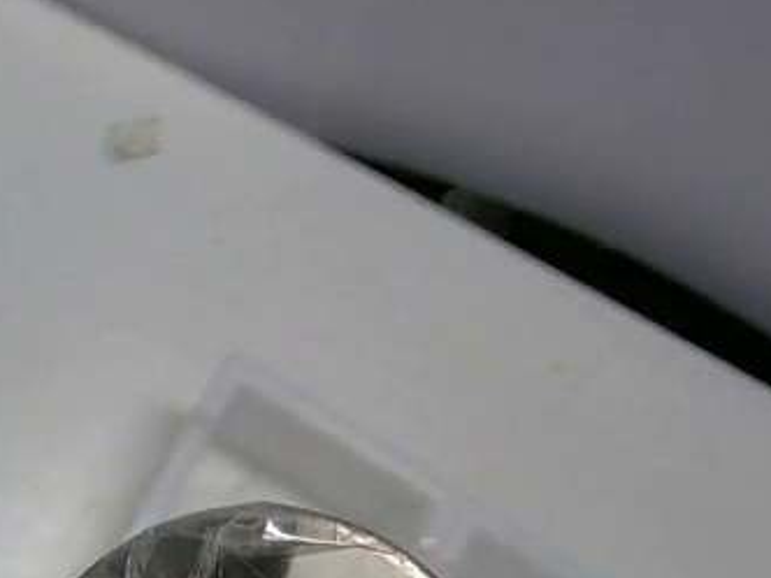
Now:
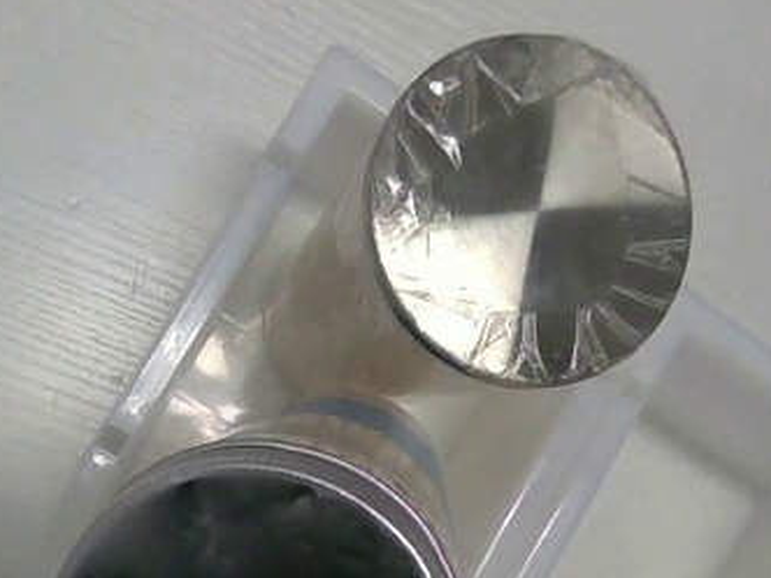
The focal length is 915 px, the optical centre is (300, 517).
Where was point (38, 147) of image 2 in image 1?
[23, 407]
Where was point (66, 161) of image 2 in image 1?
[43, 417]
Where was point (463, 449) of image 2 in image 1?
out of view
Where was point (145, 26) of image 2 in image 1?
[101, 326]
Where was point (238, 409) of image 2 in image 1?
out of view
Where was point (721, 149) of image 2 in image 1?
[504, 405]
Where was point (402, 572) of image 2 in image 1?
moved
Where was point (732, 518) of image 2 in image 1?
out of view
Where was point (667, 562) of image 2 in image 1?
out of view
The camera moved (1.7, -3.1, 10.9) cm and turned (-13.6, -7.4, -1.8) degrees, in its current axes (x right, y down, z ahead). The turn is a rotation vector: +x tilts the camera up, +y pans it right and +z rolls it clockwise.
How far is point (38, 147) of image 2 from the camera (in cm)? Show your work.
Same point in image 1: (23, 407)
Lens distortion: small
With the camera's turn undone = (23, 407) rotated by (13.6, 7.4, 1.8) degrees = (143, 175)
Disparity in x = 143 - 38 = 105 px
Pixels from centre = 143 - 300 = -157 px
Depth = (focal length · move right - pixels from centre · move ahead) / disparity = (915 · 1.7 - (-157) · 10.9) / 105 = (1555.5 - (-1711.3)) / 105 = 3266.8 / 105 = 31.1 cm
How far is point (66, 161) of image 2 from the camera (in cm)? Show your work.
Same point in image 1: (43, 417)
Lens distortion: small
With the camera's turn undone = (43, 417) rotated by (13.6, 7.4, 1.8) degrees = (163, 186)
Disparity in x = 163 - 66 = 97 px
Pixels from centre = 163 - 300 = -137 px
Depth = (focal length · move right - pixels from centre · move ahead) / disparity = (915 · 1.7 - (-137) · 10.9) / 97 = (1555.5 - (-1493.3)) / 97 = 3048.8 / 97 = 31.4 cm
